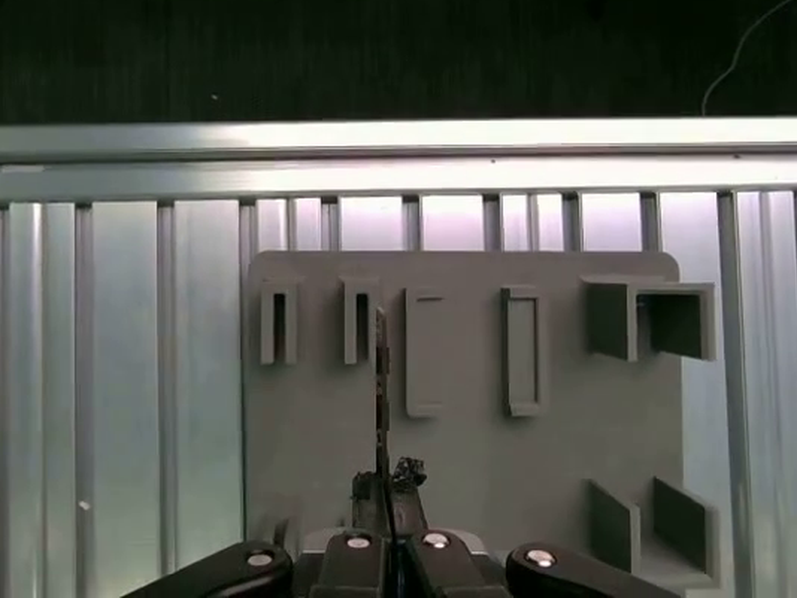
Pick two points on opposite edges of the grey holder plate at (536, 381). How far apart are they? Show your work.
Physical span ≈ 20.7 cm
Opposite edges: (245, 417), (680, 420)
Span in the image = √((680 − 245)² + (420 − 417)²) = 435 px
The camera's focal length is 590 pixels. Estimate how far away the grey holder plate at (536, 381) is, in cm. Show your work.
Depth = focal length × physical span / span in the image = 590 × 20.7 / 435 = 28.1 cm
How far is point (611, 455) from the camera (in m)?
0.277
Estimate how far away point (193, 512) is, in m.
0.278
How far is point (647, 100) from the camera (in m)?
1.112
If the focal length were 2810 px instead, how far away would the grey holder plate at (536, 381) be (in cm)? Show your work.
Depth = focal length × physical span / span in the image = 2810 × 20.7 / 435 = 133.7 cm
